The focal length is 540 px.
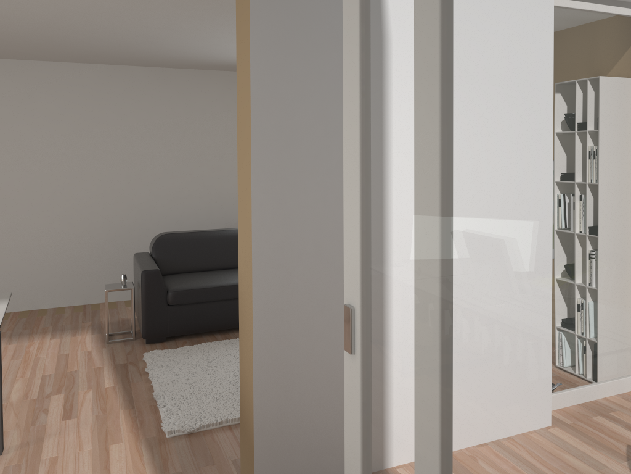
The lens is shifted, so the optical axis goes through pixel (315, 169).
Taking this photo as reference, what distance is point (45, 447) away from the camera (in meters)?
3.03

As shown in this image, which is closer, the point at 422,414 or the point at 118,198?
the point at 422,414

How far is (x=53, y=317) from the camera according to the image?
5.47 metres

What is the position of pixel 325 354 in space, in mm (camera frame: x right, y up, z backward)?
(50, -905, -2661)

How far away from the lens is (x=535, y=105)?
1.06 meters

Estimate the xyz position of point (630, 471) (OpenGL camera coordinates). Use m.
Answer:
(0.52, -0.49, -0.89)

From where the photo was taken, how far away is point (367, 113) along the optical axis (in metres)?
1.71

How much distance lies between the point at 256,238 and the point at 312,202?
0.32 meters

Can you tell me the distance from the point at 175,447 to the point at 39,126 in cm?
398

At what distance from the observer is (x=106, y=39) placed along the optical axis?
15.4ft

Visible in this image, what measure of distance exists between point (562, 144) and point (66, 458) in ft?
10.1

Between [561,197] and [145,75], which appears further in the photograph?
[145,75]

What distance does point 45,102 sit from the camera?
226 inches

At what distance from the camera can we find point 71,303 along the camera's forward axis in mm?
5885

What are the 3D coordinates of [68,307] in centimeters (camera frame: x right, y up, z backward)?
(-267, -148, -585)

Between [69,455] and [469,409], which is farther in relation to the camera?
[69,455]

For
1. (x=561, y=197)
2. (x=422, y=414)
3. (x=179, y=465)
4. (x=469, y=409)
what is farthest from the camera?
(x=179, y=465)

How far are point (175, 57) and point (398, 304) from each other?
15.1 ft

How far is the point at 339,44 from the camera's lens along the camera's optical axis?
2.65m

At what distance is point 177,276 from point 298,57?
3.24m

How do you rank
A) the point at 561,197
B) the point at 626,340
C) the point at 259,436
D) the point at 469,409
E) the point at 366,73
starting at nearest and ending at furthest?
the point at 626,340, the point at 561,197, the point at 469,409, the point at 366,73, the point at 259,436

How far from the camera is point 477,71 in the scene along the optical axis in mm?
1221

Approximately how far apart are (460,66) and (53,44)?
15.1 ft
